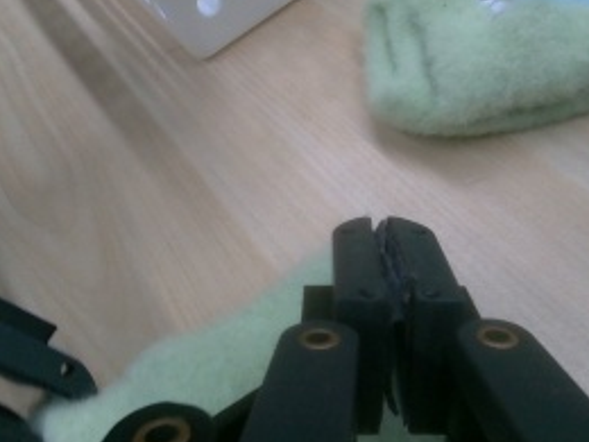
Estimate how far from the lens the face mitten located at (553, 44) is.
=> Roughly 13.0 cm from the viewpoint.
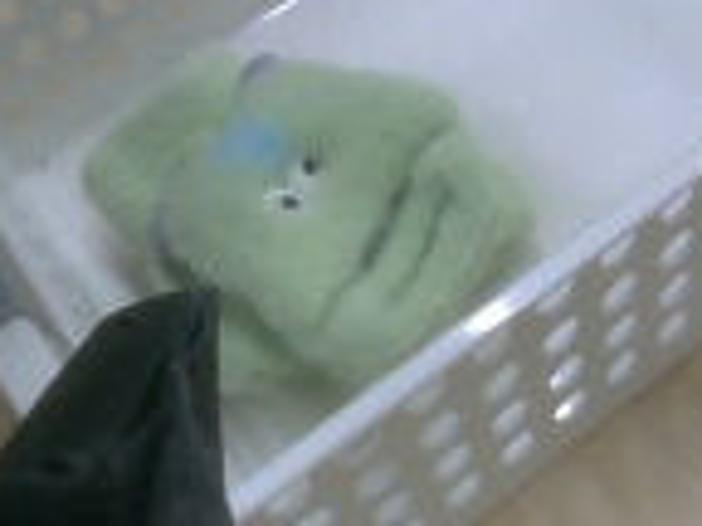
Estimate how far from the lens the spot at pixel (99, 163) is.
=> Roughly 29.3 cm from the viewpoint.
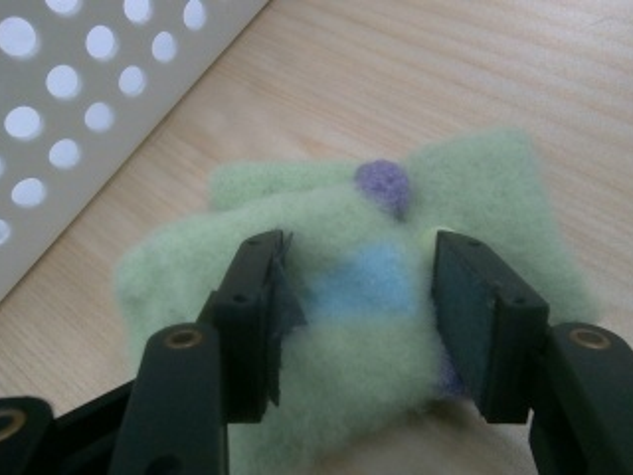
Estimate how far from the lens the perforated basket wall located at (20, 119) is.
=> Roughly 11.1 cm from the viewpoint.
